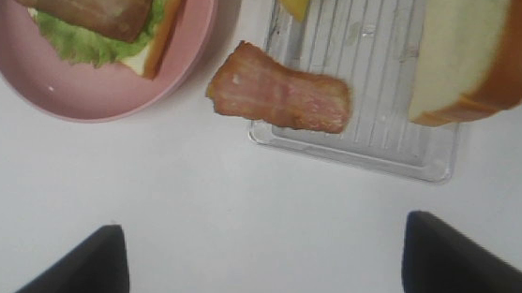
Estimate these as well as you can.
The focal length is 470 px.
How far forward, along the gripper's axis, is the pink plate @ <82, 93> from the tips of the jaws? A rough figure will do.
about 11 in
I need to know whether the bacon strip @ <253, 88> is less than 3 in from the hand's fingertips. (Y/N)
N
how much left or right till im lined up with the pink plate
A rough figure will do.
5 in to the left
